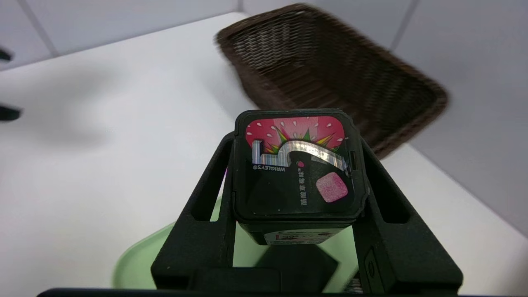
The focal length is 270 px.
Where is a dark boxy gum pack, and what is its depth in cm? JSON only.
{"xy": [301, 184], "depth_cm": 9.5}
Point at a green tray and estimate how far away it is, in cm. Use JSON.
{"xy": [133, 277], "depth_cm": 27.6}
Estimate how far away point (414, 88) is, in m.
0.352
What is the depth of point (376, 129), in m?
0.412
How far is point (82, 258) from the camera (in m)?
0.285
